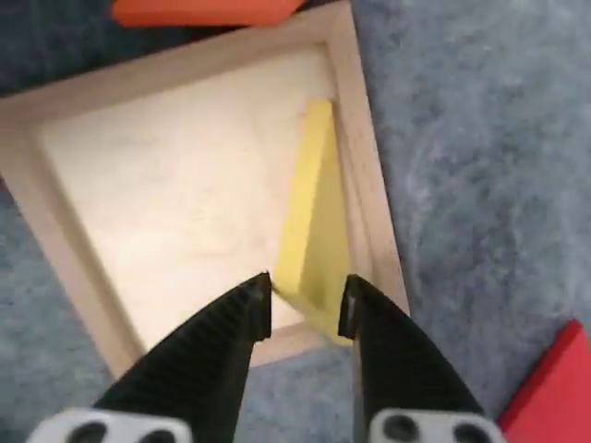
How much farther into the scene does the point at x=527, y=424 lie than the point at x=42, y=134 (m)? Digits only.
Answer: 0.059
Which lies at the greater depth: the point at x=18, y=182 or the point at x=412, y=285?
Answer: point at x=412, y=285
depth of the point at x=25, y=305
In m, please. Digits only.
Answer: 0.159
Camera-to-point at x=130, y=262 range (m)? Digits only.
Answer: 0.157
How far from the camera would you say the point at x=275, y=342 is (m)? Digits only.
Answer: 0.173
